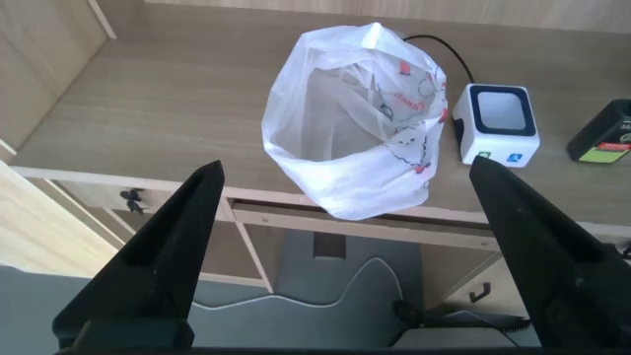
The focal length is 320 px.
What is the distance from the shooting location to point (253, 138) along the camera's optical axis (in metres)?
0.519

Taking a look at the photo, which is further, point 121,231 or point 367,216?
point 121,231

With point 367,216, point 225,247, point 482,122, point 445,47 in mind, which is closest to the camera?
point 367,216

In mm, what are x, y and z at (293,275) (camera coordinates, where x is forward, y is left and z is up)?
(1110, 80, -309)

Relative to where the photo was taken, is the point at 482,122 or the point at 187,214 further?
the point at 482,122

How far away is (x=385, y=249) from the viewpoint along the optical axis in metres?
1.160

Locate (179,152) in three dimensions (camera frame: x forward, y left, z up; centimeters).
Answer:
(50.0, 21.1, 5.0)

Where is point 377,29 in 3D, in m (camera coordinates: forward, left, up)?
(0.454, -0.084, 0.218)

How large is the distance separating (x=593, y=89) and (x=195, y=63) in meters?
0.743

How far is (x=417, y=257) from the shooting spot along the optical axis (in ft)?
3.753

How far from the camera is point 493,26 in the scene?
2.290 ft

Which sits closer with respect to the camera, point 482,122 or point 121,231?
point 482,122

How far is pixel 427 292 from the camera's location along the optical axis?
3.392 ft

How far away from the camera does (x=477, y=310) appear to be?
3.173 ft

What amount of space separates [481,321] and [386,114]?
848 millimetres

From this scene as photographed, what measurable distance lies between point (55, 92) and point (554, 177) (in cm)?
82.6

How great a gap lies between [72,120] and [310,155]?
15.86 inches

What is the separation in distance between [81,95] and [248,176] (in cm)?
35.9

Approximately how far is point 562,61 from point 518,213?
728 mm

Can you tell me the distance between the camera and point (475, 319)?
41.11 inches

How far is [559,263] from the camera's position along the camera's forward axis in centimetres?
8.4

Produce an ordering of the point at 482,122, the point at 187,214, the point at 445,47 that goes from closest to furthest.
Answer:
the point at 187,214 → the point at 482,122 → the point at 445,47

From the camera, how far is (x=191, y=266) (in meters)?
0.099
